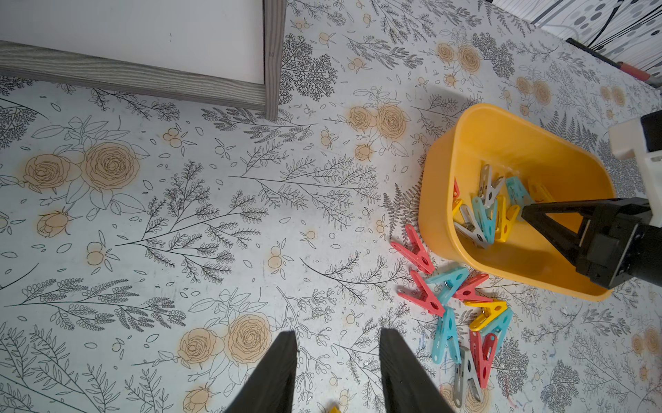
Measured from the camera's view, what's the offset of the yellow clothespin at <493, 308> from the teal clothespin at <447, 327> in left/right, up/down and forward/back?
=> Right: 6.4 cm; up: 1.1 cm; forward: 2.0 cm.
Relative to the pink clothespin at <465, 293>, where is the red clothespin at <417, 255> along the camera's left/right, up/down and forward/back axes?
=> Left: 6.2 cm; up: 4.4 cm; back: 1.7 cm.
